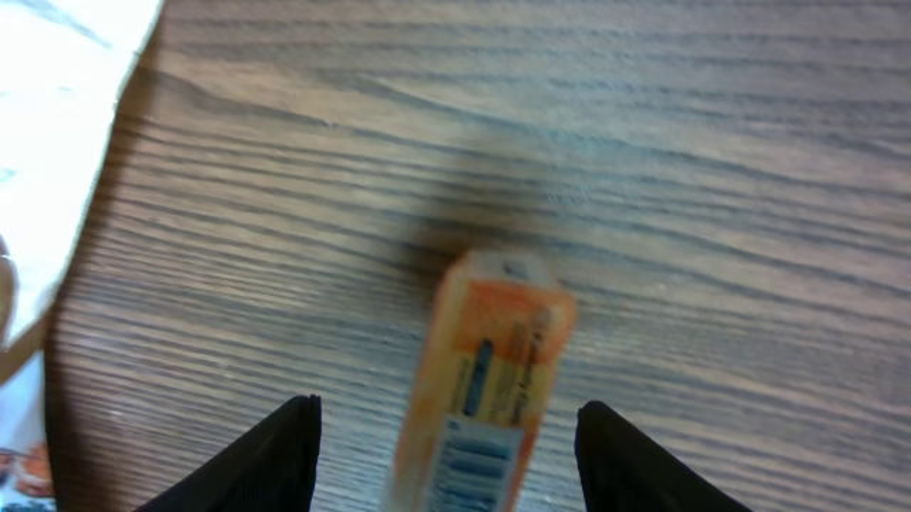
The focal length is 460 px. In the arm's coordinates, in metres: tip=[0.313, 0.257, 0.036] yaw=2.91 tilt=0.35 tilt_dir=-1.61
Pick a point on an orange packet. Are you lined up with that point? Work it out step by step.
Orange packet: pixel (504, 307)
Where the gripper would land: (450, 423)
Error right in the image: about 0.010 m
Error up in the image: about 0.026 m
Image right, in the arm's axes = (cos(yaw), sin(yaw)) = (cos(2.91), sin(2.91)) = (-0.973, 0.230)
Image up, in the arm's axes = (-sin(yaw), cos(yaw)) = (-0.230, -0.973)
Move = error right * image right + error up * image up = 0.010 * (-0.973, 0.230) + 0.026 * (-0.230, -0.973) = (-0.016, -0.023) m
Target = tip + move = (0.313, 0.257) + (-0.016, -0.023) = (0.297, 0.234) m
Length of the move = sqrt((-0.016)^2 + (-0.023)^2) = 0.028 m
Lined up (within 0.02 m)? 0.028 >= 0.02, so no
